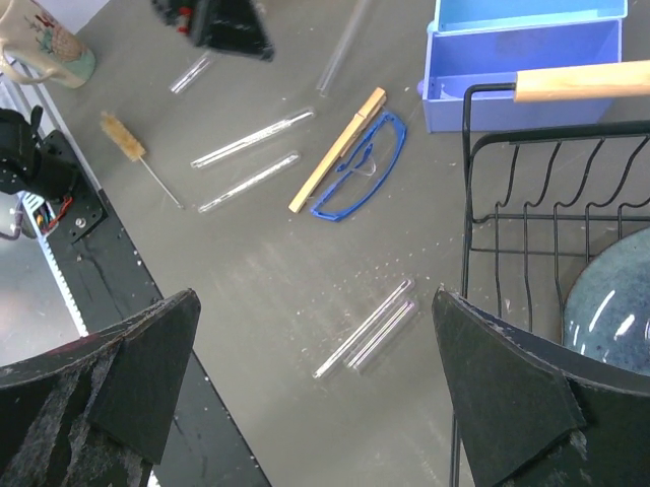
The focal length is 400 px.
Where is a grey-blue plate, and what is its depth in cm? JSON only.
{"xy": [607, 303], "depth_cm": 32.7}
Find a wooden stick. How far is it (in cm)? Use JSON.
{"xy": [376, 101], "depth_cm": 46.5}
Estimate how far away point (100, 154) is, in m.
0.601
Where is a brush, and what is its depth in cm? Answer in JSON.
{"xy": [114, 127], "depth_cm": 57.7}
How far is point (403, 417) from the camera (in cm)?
39.8
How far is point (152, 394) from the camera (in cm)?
10.9
